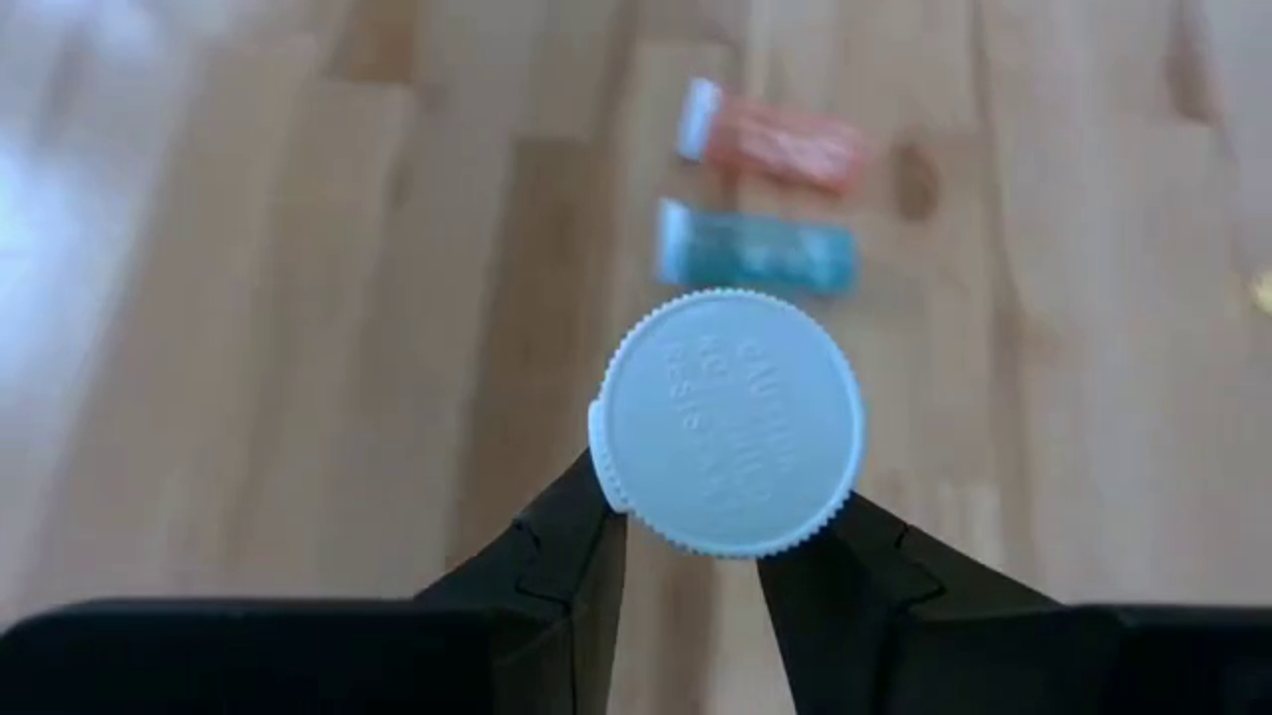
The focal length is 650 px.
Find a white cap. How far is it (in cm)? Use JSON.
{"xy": [726, 416], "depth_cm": 6.7}
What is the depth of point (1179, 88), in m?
0.246
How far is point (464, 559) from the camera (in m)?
0.202
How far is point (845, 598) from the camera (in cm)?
6.9
